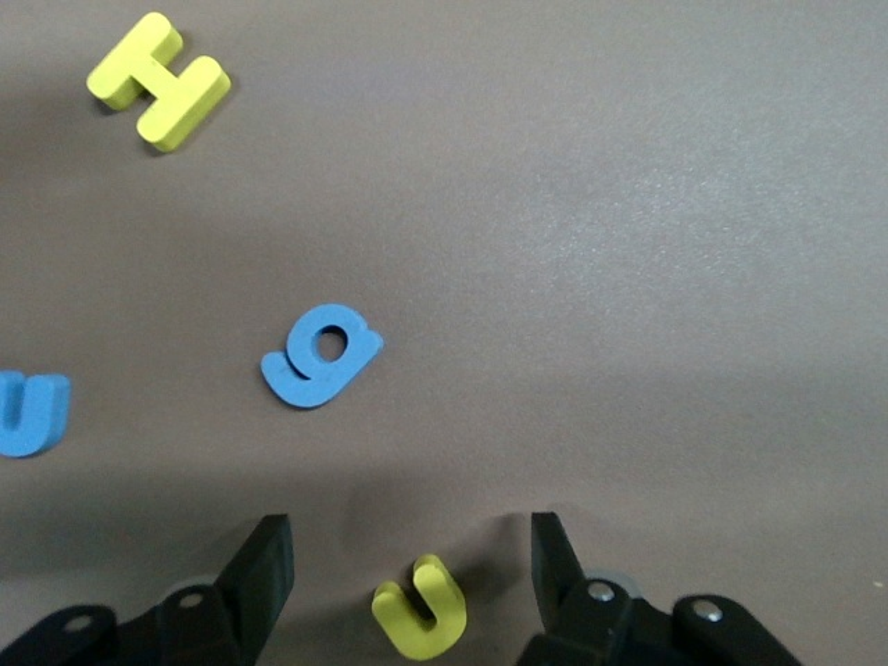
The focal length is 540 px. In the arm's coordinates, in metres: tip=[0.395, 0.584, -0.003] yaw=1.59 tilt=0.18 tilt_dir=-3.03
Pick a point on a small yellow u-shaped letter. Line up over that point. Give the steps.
Small yellow u-shaped letter: at (447, 613)
Where the gripper would land: (411, 530)
Offset right in the picture ≈ 0.011 m
Offset up in the picture ≈ -0.021 m
Picture right, in the arm's axes = (cos(yaw), sin(yaw)) = (cos(1.59), sin(1.59)) = (-0.019, 1.000)
Picture up, in the arm's axes = (-sin(yaw), cos(yaw)) = (-1.000, -0.019)
Move = offset right × picture right + offset up × picture up = 0.011 × (-0.019, 1.000) + (-0.021) × (-1.000, -0.019) = (0.021, 0.011) m
Goal = tip + move = (0.395, 0.584) + (0.021, 0.011) = (0.416, 0.595) m
Distance to move = √(0.021² + 0.011²) = 0.024 m
Lined up before the move (within 0.02 m)? 0.024 ≥ 0.02, so no
